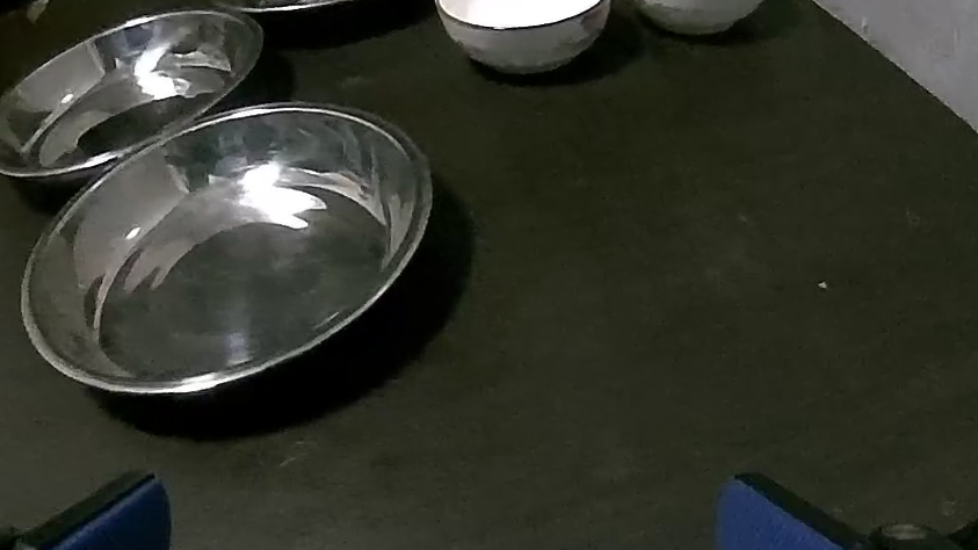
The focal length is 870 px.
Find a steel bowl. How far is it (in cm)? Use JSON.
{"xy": [248, 234], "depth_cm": 35.8}
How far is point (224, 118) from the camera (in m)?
0.381
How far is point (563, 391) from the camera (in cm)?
27.7
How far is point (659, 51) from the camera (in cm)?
42.6
